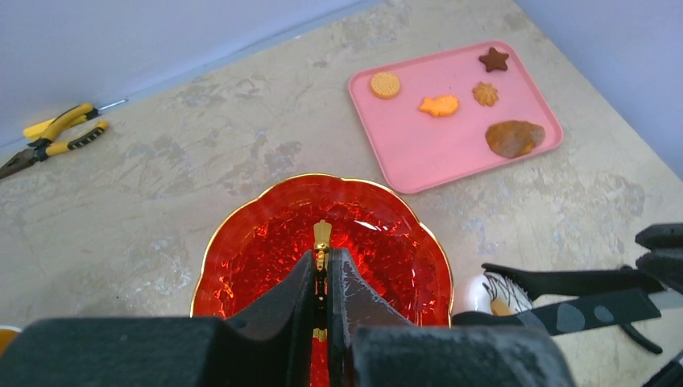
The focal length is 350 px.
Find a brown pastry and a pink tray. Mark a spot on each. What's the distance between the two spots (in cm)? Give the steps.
Brown pastry: pixel (513, 136), depth ≈ 53.2 cm
Pink tray: pixel (432, 151), depth ≈ 52.9 cm
Gap in the image plane ≈ 12.8 cm
Depth gap = 53.2 − 52.9 = 0.3 cm
Distance = √(gap in the image plane² + depth gap²) = √(12.8² + 0.3²) = 12.8 cm
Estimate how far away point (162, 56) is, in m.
0.524
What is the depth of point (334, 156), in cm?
51.7
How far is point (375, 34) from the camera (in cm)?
60.1
